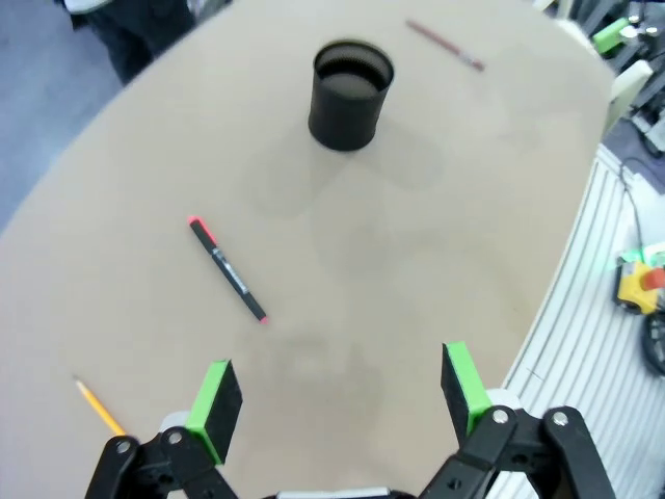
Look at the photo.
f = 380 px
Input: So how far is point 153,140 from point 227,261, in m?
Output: Around 0.186 m
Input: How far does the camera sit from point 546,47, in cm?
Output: Around 53.8 cm
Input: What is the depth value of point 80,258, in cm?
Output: Around 36.7 cm
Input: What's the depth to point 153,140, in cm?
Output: Around 41.1 cm
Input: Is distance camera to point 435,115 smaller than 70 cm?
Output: Yes
